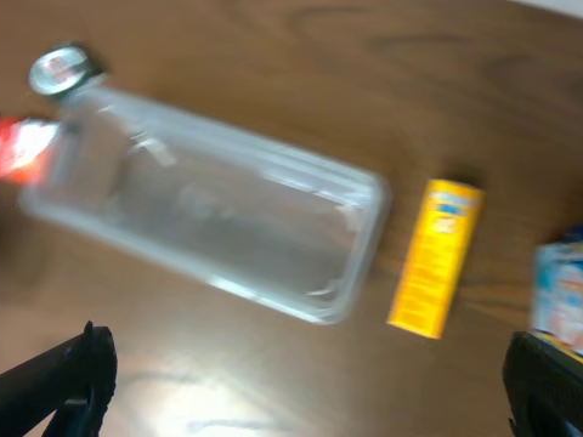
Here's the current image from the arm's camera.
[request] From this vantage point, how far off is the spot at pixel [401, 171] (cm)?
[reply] 42.5
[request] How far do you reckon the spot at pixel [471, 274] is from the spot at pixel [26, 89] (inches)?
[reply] 22.9
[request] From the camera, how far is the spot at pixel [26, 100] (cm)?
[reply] 51.1
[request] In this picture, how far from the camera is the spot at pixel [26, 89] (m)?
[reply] 0.514
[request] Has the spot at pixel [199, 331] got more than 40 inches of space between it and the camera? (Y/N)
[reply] N
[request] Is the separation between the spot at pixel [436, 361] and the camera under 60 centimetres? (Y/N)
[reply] Y
